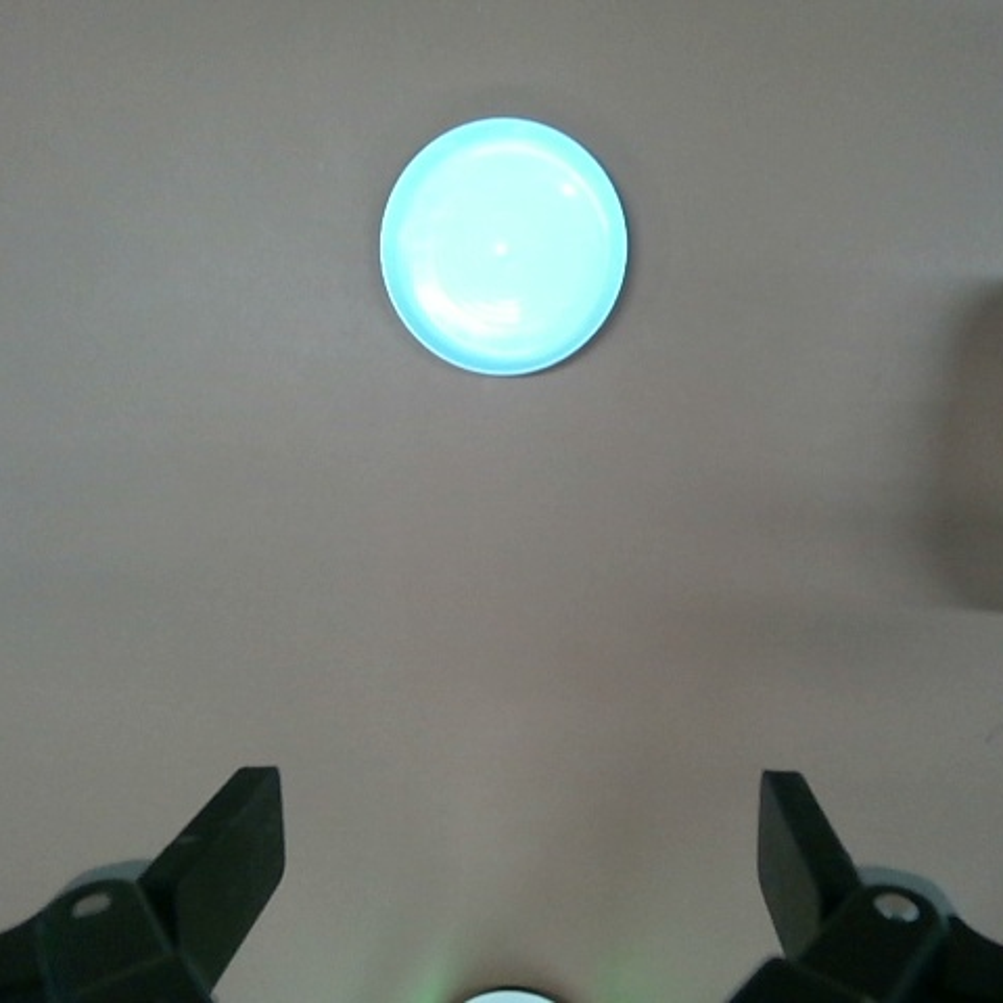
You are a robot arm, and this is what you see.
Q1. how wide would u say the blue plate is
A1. ~0.189 metres

